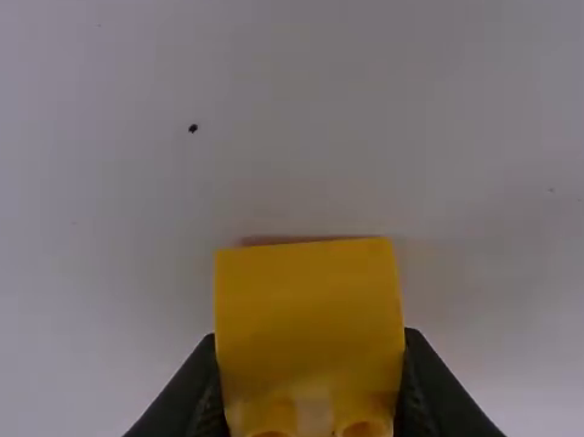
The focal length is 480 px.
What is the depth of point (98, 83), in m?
0.070
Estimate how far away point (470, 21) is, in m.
0.064
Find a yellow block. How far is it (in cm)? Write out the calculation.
Position in the image: (307, 312)
Endpoints: (217, 353), (402, 353)
Size in pixels = 402 - 217 = 185 px
True size ≈ 3.1 cm
Distance = focal length · true size / size in pixels = 480 · 3.1 / 185 = 8.0 cm
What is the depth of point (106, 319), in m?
0.102
